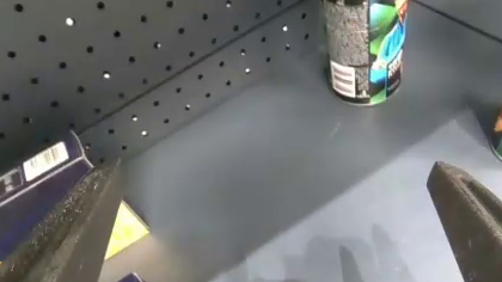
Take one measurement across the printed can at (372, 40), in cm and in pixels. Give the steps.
Actual size ~ 6.1 cm
Edge pixels: (329, 40), (404, 40)
Apparent size = 404 - 329 = 75 px
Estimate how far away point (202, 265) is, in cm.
30.4
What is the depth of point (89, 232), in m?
0.096
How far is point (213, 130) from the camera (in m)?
0.386
